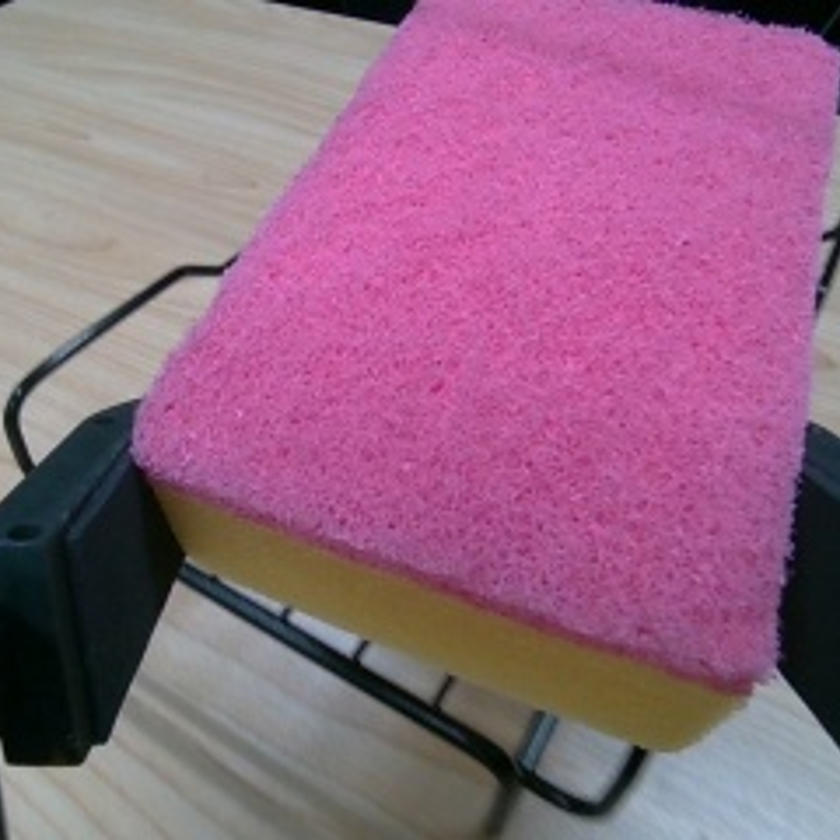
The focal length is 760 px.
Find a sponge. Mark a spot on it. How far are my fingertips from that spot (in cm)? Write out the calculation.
Where the fingertips would meet: pixel (436, 463), depth ≈ 11.2 cm
Sponge: pixel (512, 330), depth ≈ 8.5 cm
Ahead = object depth - fingertip depth = 8.5 - 11.2 = -2.7 cm
Right of the fingertips ≈ 0.6 cm
Down from the fingertips ≈ -1.6 cm
Total distance = √(ahead² + right² + down²) = √((-2.7)² + 0.6² + (-1.6)²) = 3.2 cm
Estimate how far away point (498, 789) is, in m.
0.162
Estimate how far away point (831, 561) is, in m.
0.077
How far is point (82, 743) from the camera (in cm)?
7.1
